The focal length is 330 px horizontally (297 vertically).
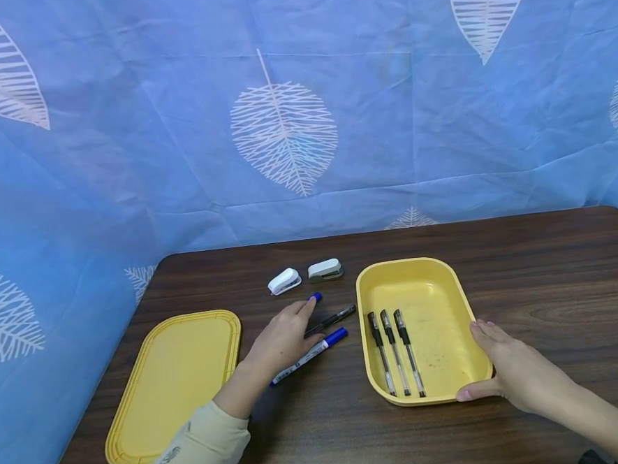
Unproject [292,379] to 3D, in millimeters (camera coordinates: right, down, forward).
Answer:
(-24, 249, 515)

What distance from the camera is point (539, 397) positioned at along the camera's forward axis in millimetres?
302

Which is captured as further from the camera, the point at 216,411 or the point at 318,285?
the point at 318,285

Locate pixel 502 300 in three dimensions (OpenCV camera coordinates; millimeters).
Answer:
(329, 130, 530)

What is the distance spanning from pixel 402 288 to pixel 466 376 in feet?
0.603

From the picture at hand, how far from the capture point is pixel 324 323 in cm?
56.8

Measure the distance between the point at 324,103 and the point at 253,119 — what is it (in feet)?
0.367

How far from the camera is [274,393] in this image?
0.505m

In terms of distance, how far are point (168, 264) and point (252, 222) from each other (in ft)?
0.704

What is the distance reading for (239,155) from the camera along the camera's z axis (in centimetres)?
57.0

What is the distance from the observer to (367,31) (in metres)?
0.420

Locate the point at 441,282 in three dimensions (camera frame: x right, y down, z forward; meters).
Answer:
(0.237, 0.100, 0.570)

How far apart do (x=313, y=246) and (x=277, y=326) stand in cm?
27.6

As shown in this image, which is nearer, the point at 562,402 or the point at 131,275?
the point at 562,402

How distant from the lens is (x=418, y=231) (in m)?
0.689

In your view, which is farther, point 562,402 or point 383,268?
point 383,268

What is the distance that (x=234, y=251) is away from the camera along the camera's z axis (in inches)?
29.22

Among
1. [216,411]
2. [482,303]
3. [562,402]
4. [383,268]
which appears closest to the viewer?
[562,402]

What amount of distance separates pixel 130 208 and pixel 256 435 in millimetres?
475

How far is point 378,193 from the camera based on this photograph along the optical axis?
62.4 centimetres

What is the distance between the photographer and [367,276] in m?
0.612

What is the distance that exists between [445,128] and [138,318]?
0.659m

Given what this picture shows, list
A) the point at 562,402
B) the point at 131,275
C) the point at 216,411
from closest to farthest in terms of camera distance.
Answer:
1. the point at 562,402
2. the point at 216,411
3. the point at 131,275
